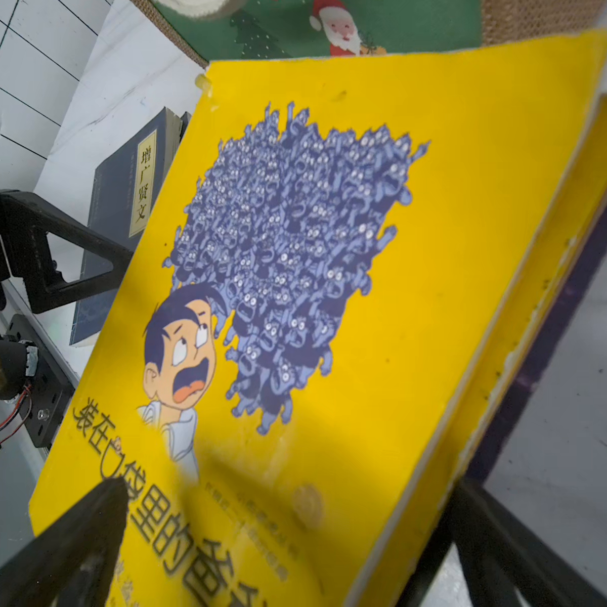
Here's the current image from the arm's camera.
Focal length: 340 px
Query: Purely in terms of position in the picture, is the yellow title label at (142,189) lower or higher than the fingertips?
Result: In the picture, the yellow title label at (142,189) appears higher than the fingertips.
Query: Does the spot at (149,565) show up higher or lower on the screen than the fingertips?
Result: In the picture, the spot at (149,565) appears lower than the fingertips.
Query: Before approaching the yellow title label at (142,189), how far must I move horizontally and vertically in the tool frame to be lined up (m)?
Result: Aligning the claw with the yellow title label at (142,189) in the gripper's frame takes 0.130 metres to the left and 0.038 metres up.
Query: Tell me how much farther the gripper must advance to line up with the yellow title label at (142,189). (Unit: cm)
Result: Roughly 24.4 centimetres ahead of the tips.
